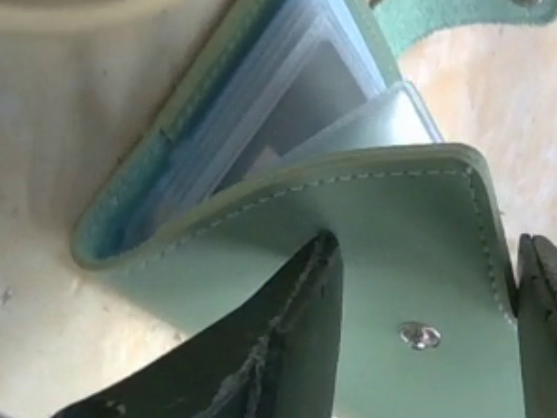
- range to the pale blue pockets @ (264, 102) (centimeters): 17
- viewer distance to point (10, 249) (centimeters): 14
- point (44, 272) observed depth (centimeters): 15
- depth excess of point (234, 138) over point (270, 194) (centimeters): 3
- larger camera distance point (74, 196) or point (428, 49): point (428, 49)
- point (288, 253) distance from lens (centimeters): 15
